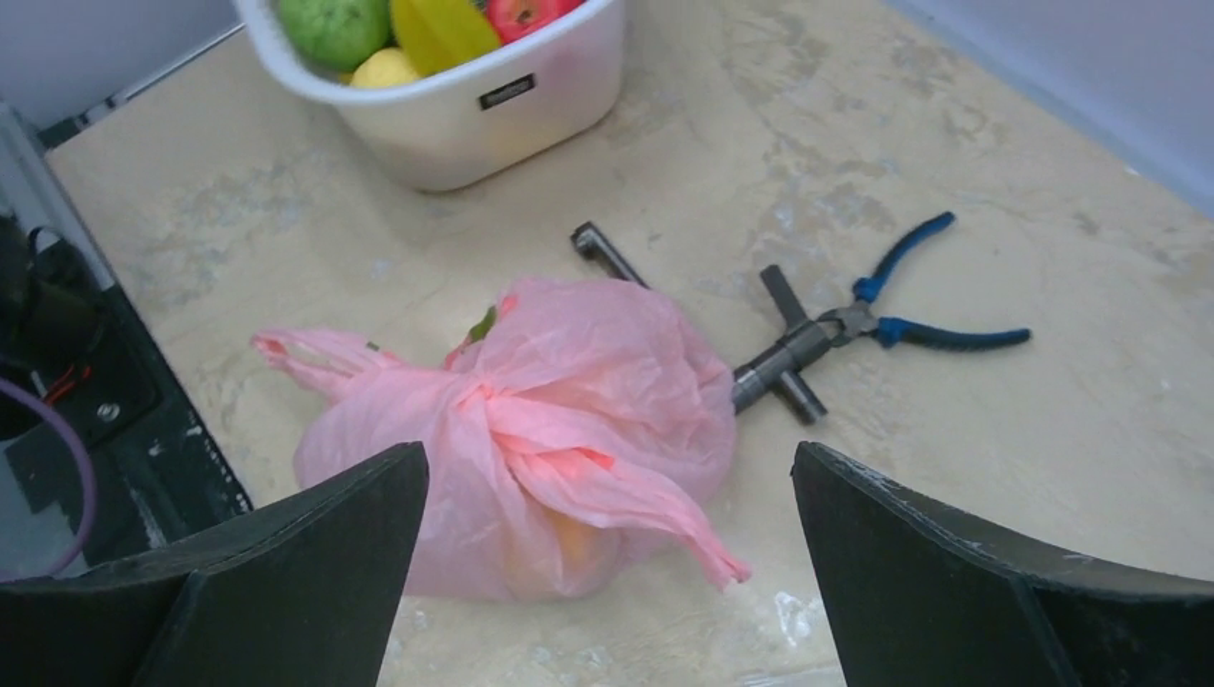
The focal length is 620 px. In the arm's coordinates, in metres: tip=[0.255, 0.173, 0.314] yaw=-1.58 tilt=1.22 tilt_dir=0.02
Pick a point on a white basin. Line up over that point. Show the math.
White basin: pixel (474, 108)
Where the gripper would land: (647, 564)
Error right in the picture: about -0.117 m
Error up in the picture: about 0.307 m
Picture right, in the arm's axes = (cos(yaw), sin(yaw)) = (cos(-1.58), sin(-1.58)) = (-0.009, -1.000)
Picture up, in the arm's axes = (-sin(yaw), cos(yaw)) = (1.000, -0.009)
Move = error right * picture right + error up * picture up = -0.117 * (-0.009, -1.000) + 0.307 * (1.000, -0.009) = (0.308, 0.114) m
Goal = tip + move = (0.255, 0.173) + (0.308, 0.114) = (0.563, 0.287) m
Length of the move = sqrt(0.308^2 + 0.114^2) = 0.328 m
Lined up to begin with (within 0.02 m)? 0.328 >= 0.02, so no
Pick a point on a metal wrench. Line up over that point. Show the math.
Metal wrench: pixel (780, 365)
Where the gripper would land: (647, 564)
Error right in the picture: about 0.098 m
Error up in the picture: about 0.131 m
Picture right, in the arm's axes = (cos(yaw), sin(yaw)) = (cos(-1.58), sin(-1.58)) = (-0.009, -1.000)
Picture up, in the arm's axes = (-sin(yaw), cos(yaw)) = (1.000, -0.009)
Move = error right * picture right + error up * picture up = 0.098 * (-0.009, -1.000) + 0.131 * (1.000, -0.009) = (0.130, -0.099) m
Goal = tip + move = (0.255, 0.173) + (0.130, -0.099) = (0.385, 0.074) m
Length of the move = sqrt(0.130^2 + (-0.099)^2) = 0.163 m
Lined up to begin with (within 0.02 m)? 0.163 >= 0.02, so no
